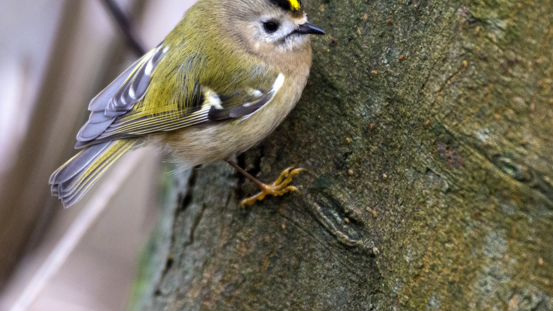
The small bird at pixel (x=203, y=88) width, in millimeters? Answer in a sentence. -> Edge to edge, the small bird at pixel (x=203, y=88) spans 49 millimeters.
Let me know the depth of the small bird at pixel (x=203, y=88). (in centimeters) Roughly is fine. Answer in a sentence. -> The estimated depth of the small bird at pixel (x=203, y=88) from the camera is 19 centimeters.
